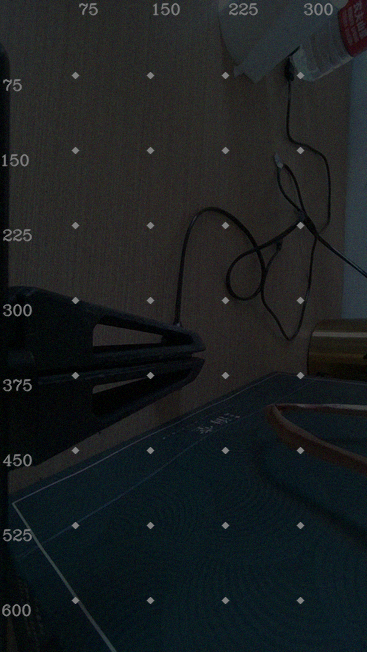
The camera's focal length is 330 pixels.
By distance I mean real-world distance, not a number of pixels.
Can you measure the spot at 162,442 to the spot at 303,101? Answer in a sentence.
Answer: The actual distance between the spot at 162,442 and the spot at 303,101 is close to 0.520 meters.
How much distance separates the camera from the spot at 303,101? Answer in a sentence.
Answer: The scene depth at the spot at 303,101 is 0.473 meters.
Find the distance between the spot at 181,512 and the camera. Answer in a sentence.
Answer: The camera's distance to the spot at 181,512 comes out to 0.170 meters.
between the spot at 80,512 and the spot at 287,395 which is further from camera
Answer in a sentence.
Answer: Between the spot at 80,512 and the spot at 287,395, the greater distance from the camera belongs to the spot at 287,395.
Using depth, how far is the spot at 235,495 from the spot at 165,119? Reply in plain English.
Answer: Straight-line distance, the spot at 235,495 to the spot at 165,119: 0.314 meters.
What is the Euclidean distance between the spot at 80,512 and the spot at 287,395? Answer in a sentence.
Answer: From the spot at 80,512 to the spot at 287,395 it is 0.223 meters.
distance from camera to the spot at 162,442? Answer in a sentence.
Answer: From where the picture was taken, the spot at 162,442 is about 0.256 meters away.
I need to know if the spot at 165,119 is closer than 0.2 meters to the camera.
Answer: No.
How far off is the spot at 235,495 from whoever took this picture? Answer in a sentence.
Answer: From where the picture was taken, the spot at 235,495 is about 0.177 meters away.
